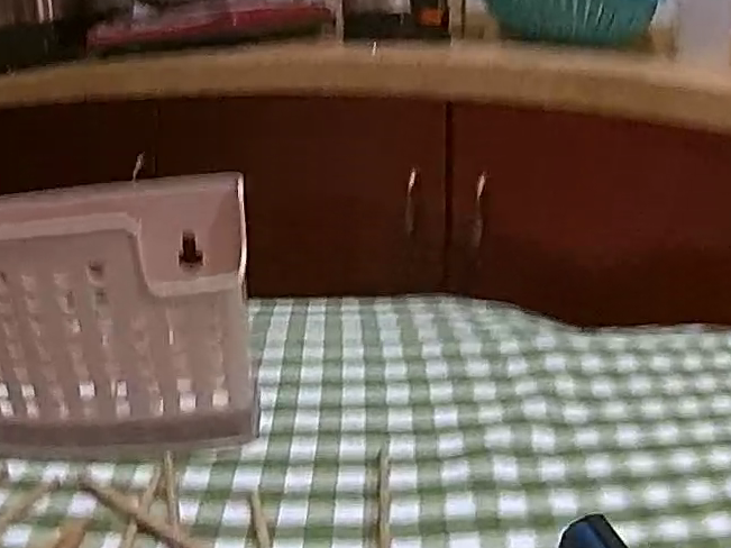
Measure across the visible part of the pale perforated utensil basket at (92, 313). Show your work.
True span ≈ 15.8 cm
Opposite edges: (77, 190), (95, 453)
Span in pixels = √((95 − 77)² + (453 − 190)²) = 264 px
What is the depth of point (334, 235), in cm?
76.8
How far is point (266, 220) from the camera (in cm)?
80.0
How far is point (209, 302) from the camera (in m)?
0.361
